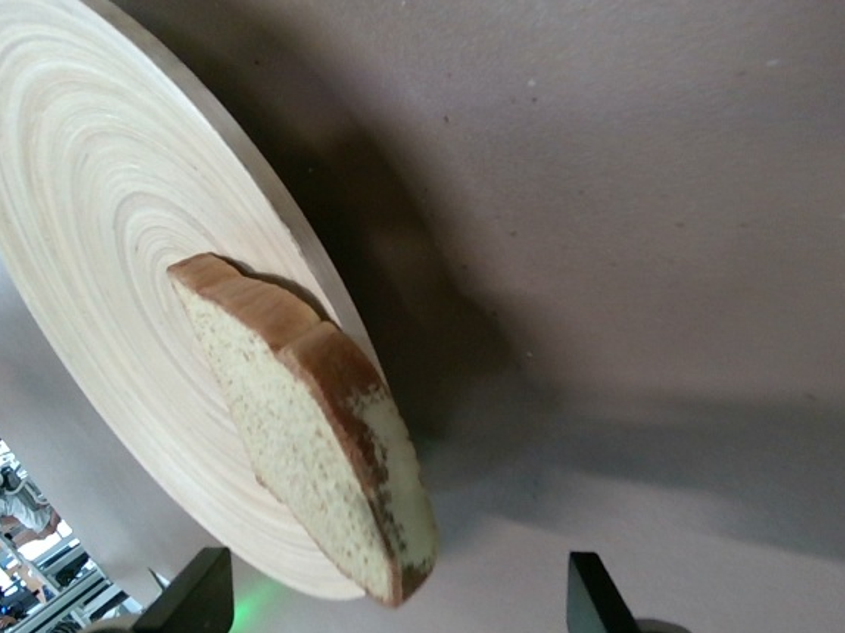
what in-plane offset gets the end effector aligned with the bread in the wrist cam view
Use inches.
0.9 inches left, 1.8 inches up

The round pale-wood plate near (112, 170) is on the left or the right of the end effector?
Left

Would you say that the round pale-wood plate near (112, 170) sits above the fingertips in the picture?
Yes

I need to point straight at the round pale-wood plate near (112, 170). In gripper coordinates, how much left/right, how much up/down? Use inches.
5.1 inches left, 5.1 inches up

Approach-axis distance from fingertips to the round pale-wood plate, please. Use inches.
About 3.8 inches

